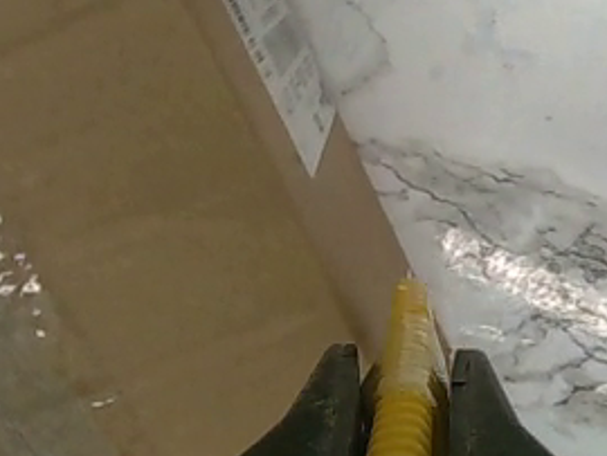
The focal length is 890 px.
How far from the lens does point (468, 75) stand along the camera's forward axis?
0.272 meters

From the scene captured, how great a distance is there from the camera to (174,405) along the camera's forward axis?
20.2cm

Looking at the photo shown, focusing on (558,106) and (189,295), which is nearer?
(189,295)

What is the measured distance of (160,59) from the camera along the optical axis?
0.176 metres

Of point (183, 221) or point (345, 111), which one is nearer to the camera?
point (183, 221)

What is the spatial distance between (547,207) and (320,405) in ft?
0.614

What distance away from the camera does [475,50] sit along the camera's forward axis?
0.885 feet

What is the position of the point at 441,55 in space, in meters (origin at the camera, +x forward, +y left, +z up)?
(0.271, -0.043, 0.053)

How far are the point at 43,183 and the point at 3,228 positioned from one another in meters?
0.014

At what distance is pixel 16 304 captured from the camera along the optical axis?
7.79 inches

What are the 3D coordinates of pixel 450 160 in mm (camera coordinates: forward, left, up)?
(282, -48, 22)

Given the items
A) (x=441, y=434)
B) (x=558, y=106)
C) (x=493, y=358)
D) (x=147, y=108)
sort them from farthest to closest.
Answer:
(x=493, y=358), (x=558, y=106), (x=147, y=108), (x=441, y=434)

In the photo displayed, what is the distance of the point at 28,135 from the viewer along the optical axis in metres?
0.185

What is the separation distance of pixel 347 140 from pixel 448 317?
7.3 cm

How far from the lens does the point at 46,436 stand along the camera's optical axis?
0.684ft

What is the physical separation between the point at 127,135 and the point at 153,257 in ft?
0.085

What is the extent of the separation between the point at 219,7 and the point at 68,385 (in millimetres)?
89

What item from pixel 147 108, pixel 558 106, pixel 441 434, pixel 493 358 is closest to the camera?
pixel 441 434

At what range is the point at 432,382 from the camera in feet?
0.422

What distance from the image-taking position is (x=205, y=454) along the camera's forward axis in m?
0.205

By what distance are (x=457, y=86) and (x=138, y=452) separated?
0.473 feet

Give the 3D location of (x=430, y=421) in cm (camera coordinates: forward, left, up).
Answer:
(11.6, -1.7, -2.6)
